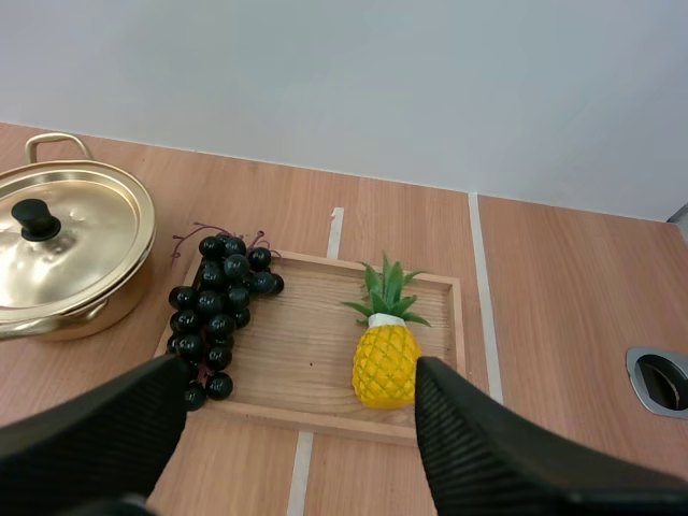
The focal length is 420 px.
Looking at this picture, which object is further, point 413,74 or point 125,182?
point 413,74

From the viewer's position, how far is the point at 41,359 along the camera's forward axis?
0.35m

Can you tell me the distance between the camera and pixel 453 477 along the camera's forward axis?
0.279ft

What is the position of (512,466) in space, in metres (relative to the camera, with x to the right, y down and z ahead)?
(0.025, 0.031, 0.063)

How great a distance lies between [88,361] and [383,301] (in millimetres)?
258

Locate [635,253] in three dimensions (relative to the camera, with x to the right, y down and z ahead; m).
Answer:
(0.350, -0.011, 0.499)

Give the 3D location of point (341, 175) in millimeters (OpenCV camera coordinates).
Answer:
(-7, -108, 522)

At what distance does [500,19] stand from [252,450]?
0.42 m

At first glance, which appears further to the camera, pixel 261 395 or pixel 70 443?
pixel 261 395

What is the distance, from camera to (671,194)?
1.640ft

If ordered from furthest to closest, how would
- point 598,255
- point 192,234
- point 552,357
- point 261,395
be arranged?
1. point 598,255
2. point 192,234
3. point 552,357
4. point 261,395

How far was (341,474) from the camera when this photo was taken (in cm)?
32.5

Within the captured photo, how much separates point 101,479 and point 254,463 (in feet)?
0.89

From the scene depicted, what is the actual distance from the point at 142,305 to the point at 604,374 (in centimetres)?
44.8

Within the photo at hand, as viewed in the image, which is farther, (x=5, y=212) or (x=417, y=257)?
(x=417, y=257)

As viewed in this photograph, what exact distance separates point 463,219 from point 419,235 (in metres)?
0.06

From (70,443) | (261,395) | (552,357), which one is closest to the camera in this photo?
(70,443)

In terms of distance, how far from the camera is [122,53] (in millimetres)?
420

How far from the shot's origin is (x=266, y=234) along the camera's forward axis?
1.494 ft

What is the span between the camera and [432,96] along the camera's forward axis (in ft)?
1.40

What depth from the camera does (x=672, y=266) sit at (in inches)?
19.41

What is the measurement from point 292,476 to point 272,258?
0.20 m

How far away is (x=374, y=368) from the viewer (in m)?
0.32
